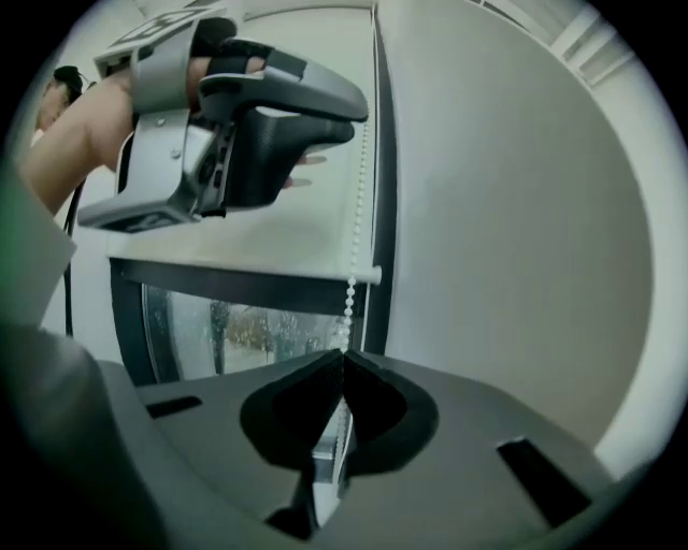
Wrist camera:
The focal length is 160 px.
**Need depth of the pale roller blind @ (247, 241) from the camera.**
19.2cm.

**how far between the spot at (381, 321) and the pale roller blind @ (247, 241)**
20.8cm.

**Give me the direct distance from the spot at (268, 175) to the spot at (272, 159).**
1.2cm.

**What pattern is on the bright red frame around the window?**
The window frame is not bright red; it is dark grey.

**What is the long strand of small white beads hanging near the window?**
It is the beaded pull chain for the blind.

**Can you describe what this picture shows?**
A wide-angle view from a gripper shows its dark jaws at a beaded cord beside a window with a partly lowered blind, while a hand wearing a second gripper device reaches in from the left.

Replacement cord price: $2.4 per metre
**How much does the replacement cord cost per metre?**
The replacement cord costs $2.4 per metre.

